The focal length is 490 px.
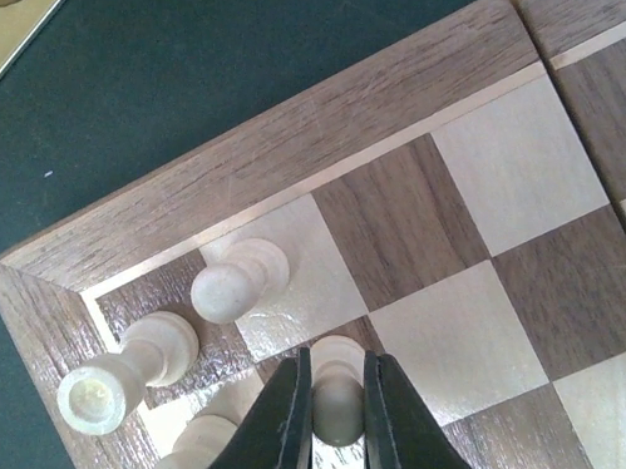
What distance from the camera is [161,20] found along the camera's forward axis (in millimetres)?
138

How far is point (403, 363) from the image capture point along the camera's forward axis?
0.112m

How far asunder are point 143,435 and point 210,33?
0.108m

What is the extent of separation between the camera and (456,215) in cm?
10.7

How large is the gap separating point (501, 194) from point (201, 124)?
0.273 feet

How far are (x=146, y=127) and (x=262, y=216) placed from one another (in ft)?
0.176

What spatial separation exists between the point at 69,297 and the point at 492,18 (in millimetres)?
118

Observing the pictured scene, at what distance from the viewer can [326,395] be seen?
0.091 metres

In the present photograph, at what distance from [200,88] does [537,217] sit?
9.5cm

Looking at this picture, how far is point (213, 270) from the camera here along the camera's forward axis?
89 millimetres

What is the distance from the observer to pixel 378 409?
70 millimetres

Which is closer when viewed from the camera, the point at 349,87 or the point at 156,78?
the point at 349,87

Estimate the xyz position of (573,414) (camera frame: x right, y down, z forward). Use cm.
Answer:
(5.7, 4.0, 10.8)

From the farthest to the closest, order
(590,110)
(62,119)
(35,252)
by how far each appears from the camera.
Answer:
(62,119) > (35,252) > (590,110)

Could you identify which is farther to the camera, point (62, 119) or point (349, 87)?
point (62, 119)

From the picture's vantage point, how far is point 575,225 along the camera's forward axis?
104mm

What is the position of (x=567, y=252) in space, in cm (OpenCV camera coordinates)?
(5.5, 0.4, 10.4)

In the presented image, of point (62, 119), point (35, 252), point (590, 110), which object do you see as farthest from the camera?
point (62, 119)

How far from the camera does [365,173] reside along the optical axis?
109 millimetres

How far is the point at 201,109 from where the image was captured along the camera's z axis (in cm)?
13.9

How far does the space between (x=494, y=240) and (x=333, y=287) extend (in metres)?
0.037

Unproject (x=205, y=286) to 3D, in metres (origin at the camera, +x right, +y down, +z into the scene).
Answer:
(-0.019, 0.009, 0.089)

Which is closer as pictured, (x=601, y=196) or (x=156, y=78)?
(x=601, y=196)
